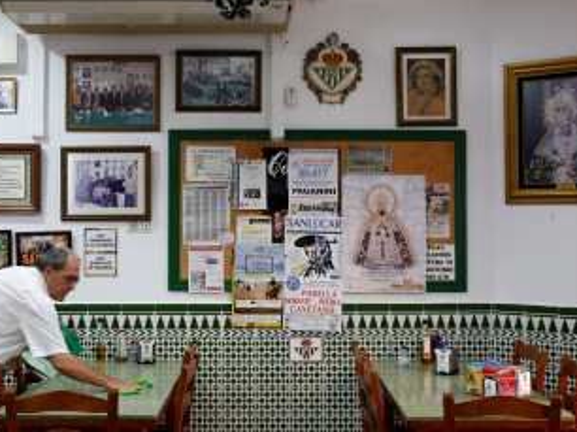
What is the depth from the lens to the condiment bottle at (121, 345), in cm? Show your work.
Edges: (121, 328), (121, 362)
Physical span across the line of sight ≈ 22.0 cm
Apparent span = 362 − 328 = 34 px
Focal length ≈ 770 px
Distance = focal length × physical span ÷ apparent span = 770 × 22.0 ÷ 34 = 498.2 cm
